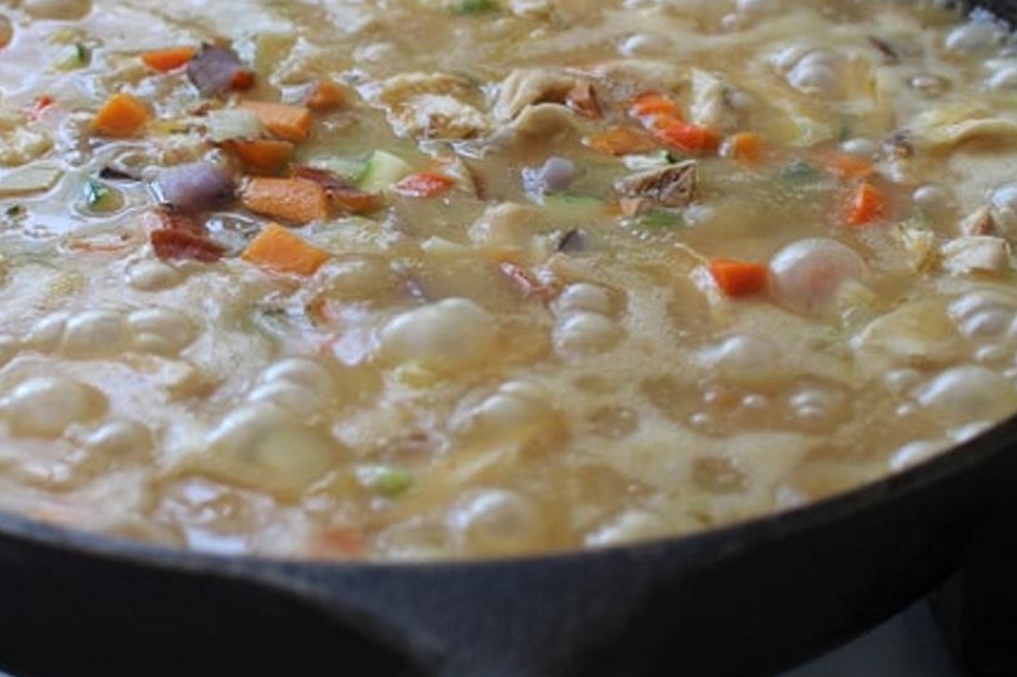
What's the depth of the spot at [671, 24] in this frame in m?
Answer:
0.673 meters
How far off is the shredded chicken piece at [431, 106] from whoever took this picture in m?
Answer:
0.630 meters
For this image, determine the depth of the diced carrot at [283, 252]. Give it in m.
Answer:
0.575 meters
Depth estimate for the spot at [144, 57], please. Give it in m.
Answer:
0.651 meters
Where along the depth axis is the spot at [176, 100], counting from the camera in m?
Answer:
0.637 meters
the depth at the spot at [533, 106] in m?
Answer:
0.625 meters
